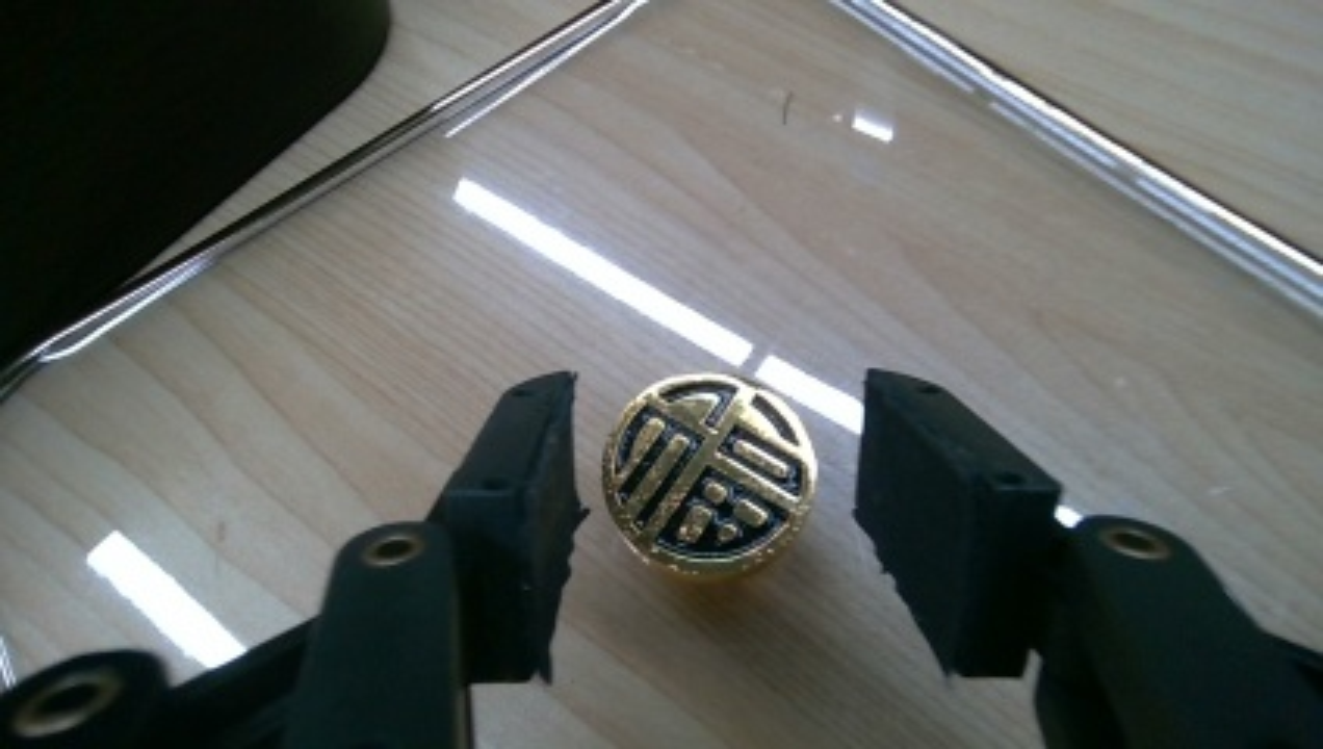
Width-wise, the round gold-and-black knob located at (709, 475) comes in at 0.032 m.
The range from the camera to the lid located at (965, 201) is 0.157 m.
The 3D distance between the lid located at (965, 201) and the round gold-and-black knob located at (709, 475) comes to 0.100 m.
